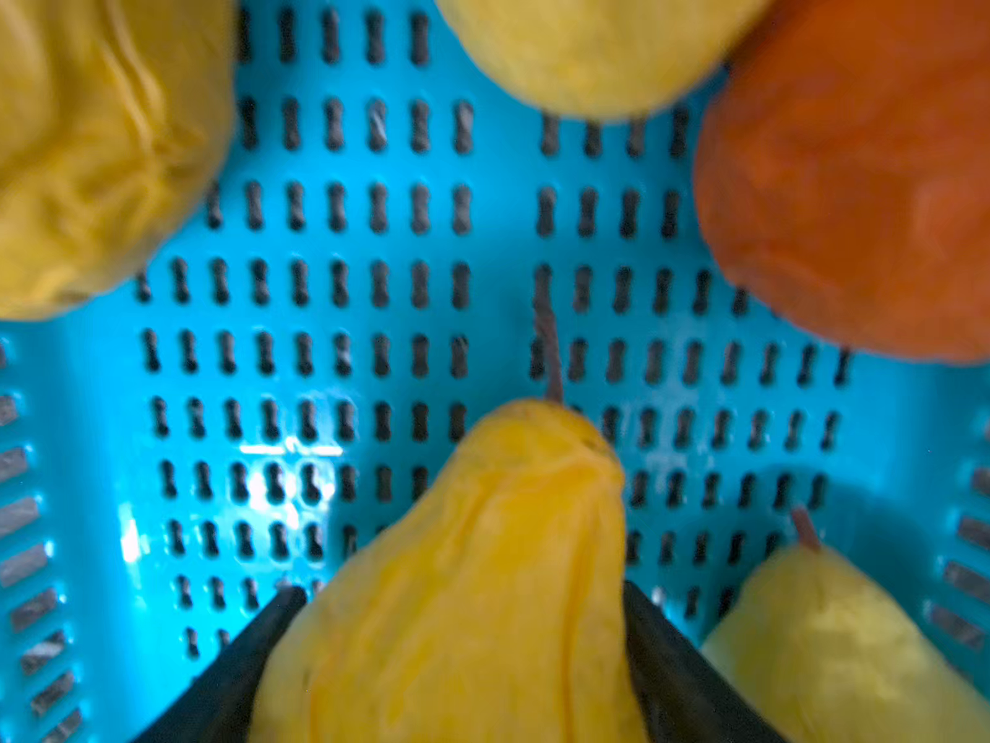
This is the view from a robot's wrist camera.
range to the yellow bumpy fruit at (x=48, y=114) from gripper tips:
10.2 centimeters
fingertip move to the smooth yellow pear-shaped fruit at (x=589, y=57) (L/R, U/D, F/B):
Right by 1.8 centimeters, up by 9.7 centimeters, forward by 0.2 centimeters
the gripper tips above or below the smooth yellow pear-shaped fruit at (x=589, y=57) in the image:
Below
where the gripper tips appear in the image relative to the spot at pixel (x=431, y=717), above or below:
Above
